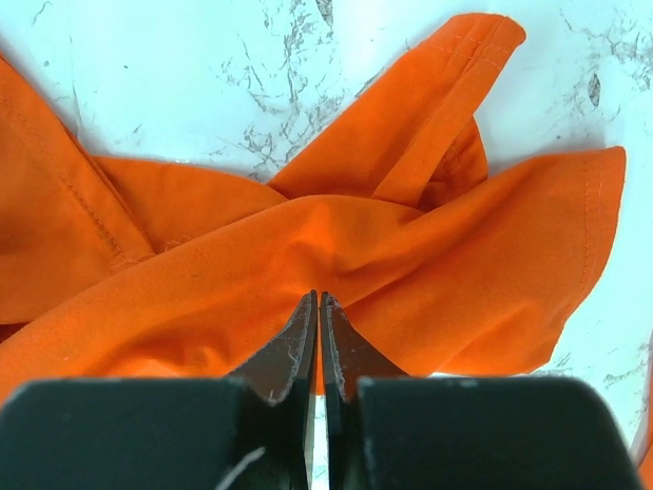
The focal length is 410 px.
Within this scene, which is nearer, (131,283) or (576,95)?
(131,283)

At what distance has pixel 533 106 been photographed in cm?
19.0

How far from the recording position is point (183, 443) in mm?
31

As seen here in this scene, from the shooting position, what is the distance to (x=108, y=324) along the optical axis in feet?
0.512

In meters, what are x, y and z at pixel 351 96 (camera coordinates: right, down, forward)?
(0.012, -0.068, 0.188)

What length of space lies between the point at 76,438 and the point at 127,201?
0.179m

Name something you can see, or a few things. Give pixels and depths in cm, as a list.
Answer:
- orange cloth (200, 267): 16.2 cm

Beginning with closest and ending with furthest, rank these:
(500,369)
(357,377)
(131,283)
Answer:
1. (357,377)
2. (131,283)
3. (500,369)

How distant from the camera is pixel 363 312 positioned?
17.4 cm

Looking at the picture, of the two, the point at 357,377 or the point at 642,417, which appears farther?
the point at 642,417

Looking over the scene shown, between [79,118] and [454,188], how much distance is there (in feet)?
0.580

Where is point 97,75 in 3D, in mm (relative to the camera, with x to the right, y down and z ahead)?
(-104, -77, 185)

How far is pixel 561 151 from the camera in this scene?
0.195 metres

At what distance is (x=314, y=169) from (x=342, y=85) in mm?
40

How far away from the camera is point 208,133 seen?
191 millimetres

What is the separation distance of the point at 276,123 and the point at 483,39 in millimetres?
94

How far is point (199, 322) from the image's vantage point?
17.1 centimetres

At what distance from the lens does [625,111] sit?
19.1 cm
